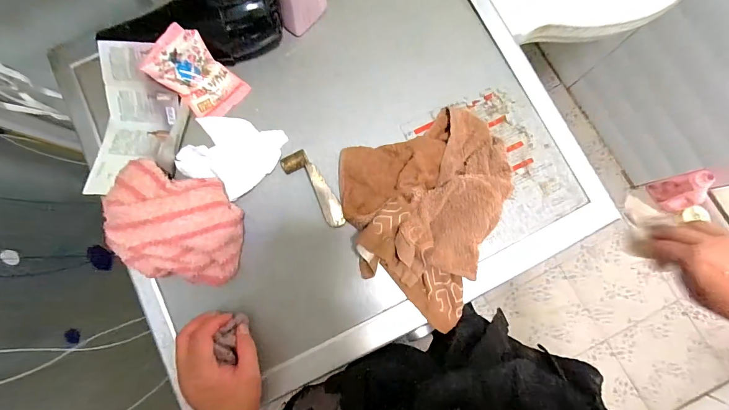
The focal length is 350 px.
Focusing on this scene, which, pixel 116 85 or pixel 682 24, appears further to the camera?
pixel 682 24

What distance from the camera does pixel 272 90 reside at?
1.556 feet

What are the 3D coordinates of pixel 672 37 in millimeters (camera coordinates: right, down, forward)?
(830, -452, 946)

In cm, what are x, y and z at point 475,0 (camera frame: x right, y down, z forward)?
(15.5, -28.8, 49.3)

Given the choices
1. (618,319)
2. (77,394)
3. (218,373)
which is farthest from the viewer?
(618,319)

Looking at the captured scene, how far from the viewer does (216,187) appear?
0.394 m

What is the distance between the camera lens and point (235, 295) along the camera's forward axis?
44.8 centimetres

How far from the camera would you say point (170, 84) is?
0.432 metres

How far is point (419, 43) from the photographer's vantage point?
483 millimetres

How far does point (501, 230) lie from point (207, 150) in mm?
381

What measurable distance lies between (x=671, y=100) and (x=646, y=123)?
0.118 meters

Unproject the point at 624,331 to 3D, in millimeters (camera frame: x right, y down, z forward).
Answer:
(903, 440, 1217)

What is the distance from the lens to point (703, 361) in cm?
116.3

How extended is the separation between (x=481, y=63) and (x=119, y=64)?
464 mm

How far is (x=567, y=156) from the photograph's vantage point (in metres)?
0.462

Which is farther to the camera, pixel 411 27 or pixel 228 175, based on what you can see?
pixel 411 27

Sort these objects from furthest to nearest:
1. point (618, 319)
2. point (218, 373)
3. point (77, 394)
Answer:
point (618, 319) > point (77, 394) > point (218, 373)

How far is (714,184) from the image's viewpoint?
3.520 feet

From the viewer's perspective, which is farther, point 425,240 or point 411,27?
point 411,27

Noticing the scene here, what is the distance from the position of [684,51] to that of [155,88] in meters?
1.253

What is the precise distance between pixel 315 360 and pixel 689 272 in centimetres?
41.8

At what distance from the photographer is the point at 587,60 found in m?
1.211

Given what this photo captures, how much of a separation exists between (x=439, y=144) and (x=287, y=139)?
0.196 m
